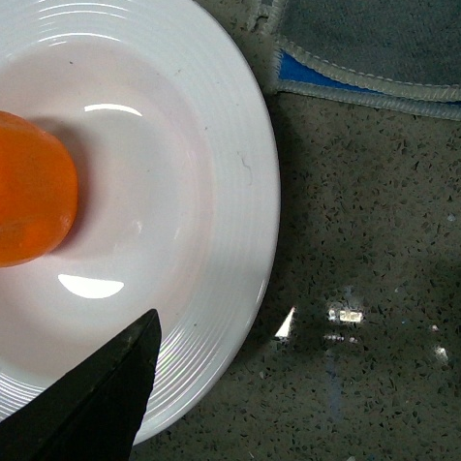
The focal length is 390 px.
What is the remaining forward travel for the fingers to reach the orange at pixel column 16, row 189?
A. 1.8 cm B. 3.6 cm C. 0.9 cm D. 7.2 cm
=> D. 7.2 cm
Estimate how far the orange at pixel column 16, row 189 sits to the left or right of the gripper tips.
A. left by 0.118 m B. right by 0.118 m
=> A. left by 0.118 m
